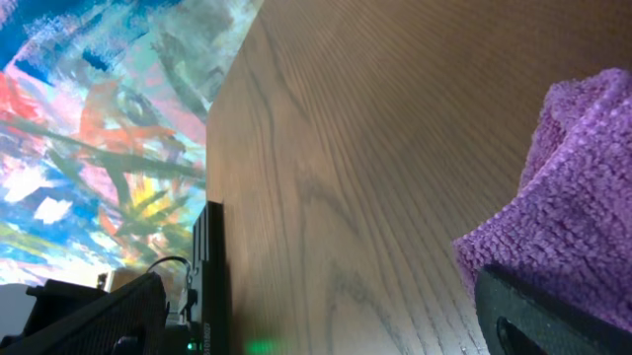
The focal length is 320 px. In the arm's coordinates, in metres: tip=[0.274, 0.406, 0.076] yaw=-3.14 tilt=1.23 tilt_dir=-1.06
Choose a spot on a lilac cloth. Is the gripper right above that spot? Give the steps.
Lilac cloth: pixel (556, 237)
Where the gripper would land: (471, 317)
Offset right in the picture ~ 0.051 m
Offset up in the picture ~ 0.014 m
Picture right, in the arm's axes = (cos(yaw), sin(yaw)) = (cos(-3.14), sin(-3.14)) = (-1.000, -0.002)
Picture up, in the arm's axes = (-sin(yaw), cos(yaw)) = (0.002, -1.000)
Move = offset right * picture right + offset up * picture up = 0.051 * (-1.000, -0.002) + 0.014 * (0.002, -1.000) = (-0.051, -0.014) m
Goal = tip + move = (0.274, 0.406) + (-0.051, -0.014) = (0.223, 0.392) m
Length of the move = sqrt((-0.051)**2 + (-0.014)**2) = 0.053 m
Lined up (within 0.02 m)? 0.053 >= 0.02, so no
